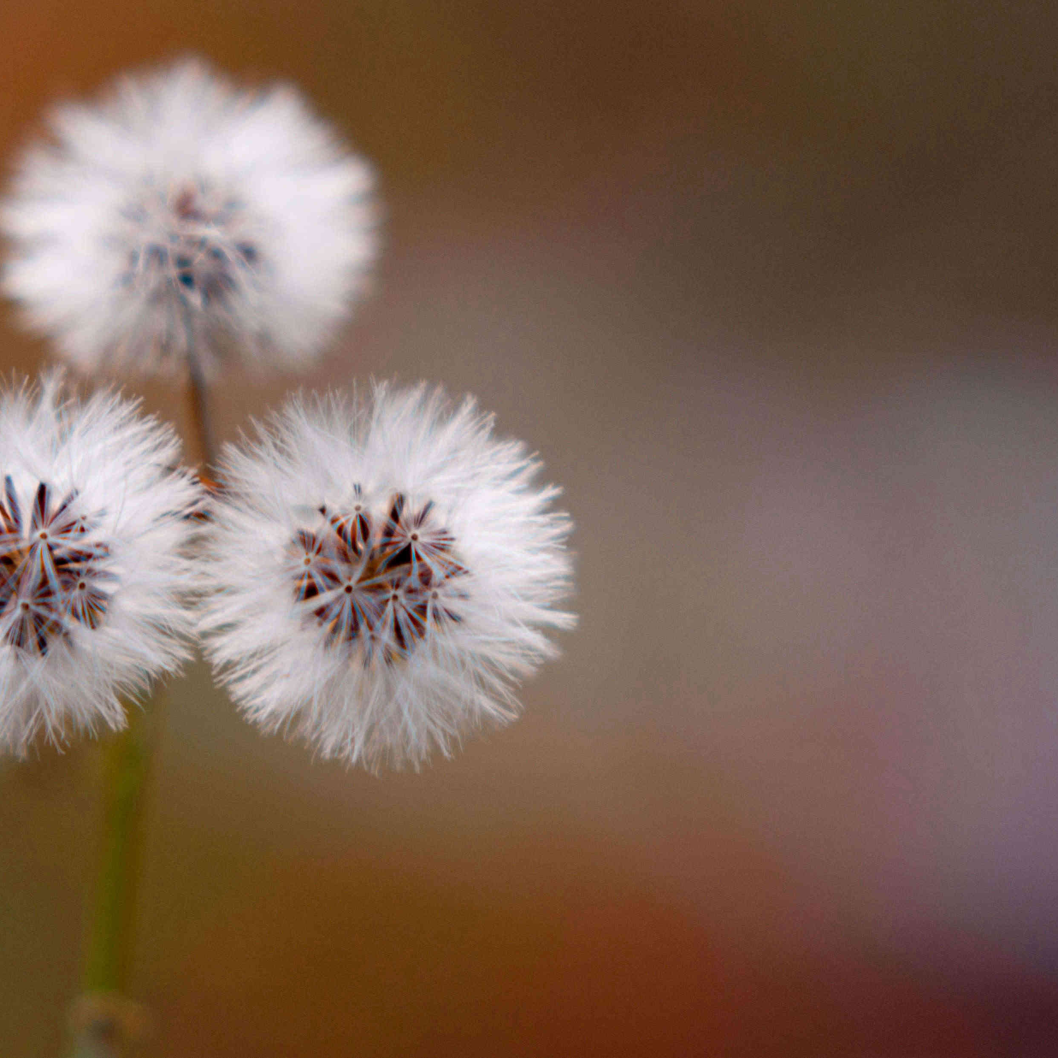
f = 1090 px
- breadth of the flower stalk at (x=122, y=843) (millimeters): 2
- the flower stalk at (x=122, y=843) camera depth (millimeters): 62
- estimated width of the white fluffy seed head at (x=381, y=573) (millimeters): 18
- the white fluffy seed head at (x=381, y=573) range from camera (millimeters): 52
